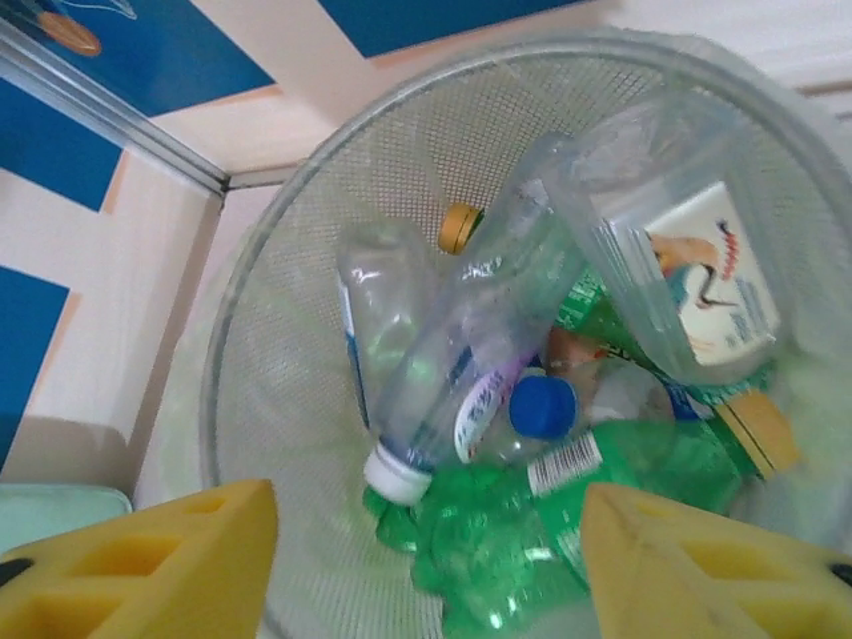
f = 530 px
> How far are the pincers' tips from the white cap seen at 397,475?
I estimate 15.6 centimetres.
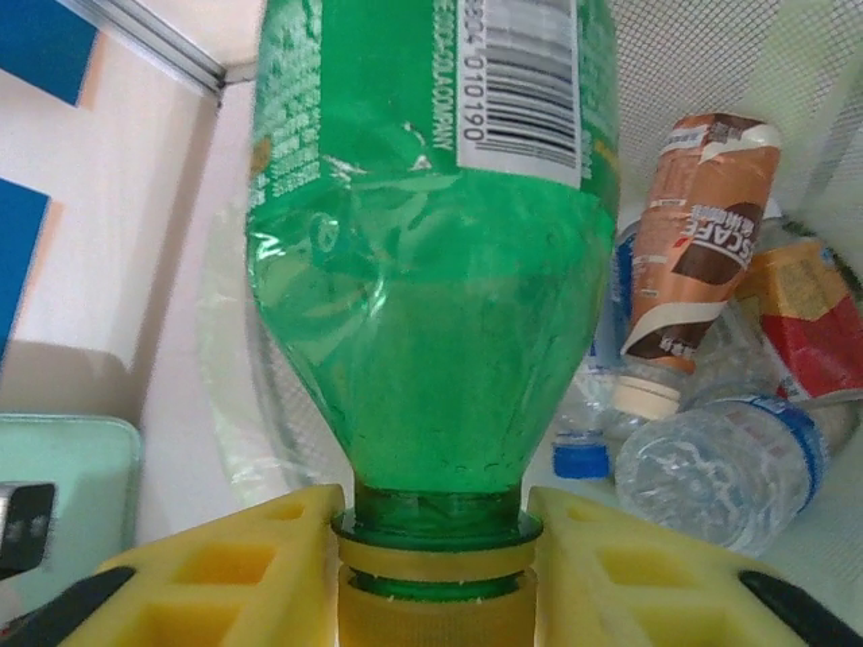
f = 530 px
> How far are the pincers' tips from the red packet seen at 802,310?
I estimate 29.5 centimetres.
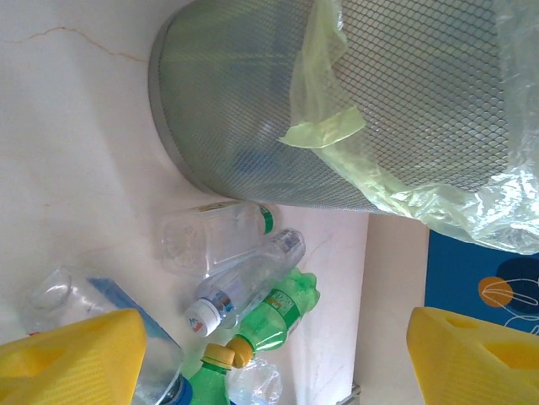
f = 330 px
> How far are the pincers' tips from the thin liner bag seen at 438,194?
I estimate 11.4 centimetres.
